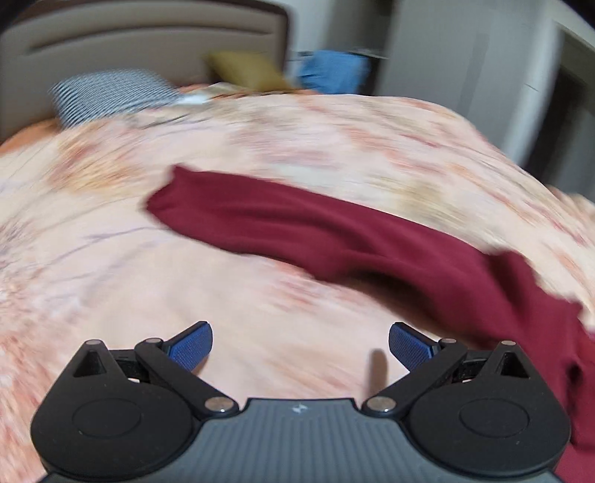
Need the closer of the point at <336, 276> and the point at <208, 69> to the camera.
The point at <336, 276>

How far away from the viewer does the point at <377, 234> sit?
20.5 centimetres

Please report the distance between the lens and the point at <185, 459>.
4.0 centimetres

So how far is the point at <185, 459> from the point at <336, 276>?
16.3 centimetres

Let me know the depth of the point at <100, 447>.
3.5 centimetres

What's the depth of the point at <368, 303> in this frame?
17.6 centimetres

